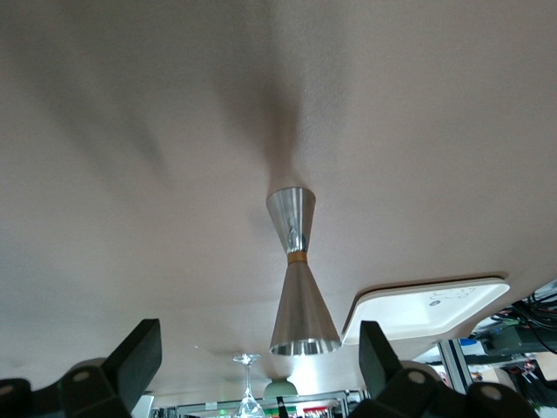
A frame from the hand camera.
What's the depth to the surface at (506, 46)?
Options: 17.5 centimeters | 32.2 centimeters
17.5 centimeters
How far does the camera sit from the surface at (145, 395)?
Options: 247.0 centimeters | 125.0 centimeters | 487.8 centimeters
125.0 centimeters
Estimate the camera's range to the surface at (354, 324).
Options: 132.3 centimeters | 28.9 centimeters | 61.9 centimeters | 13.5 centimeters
61.9 centimeters
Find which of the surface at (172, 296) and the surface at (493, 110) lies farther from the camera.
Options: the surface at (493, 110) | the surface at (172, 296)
the surface at (172, 296)
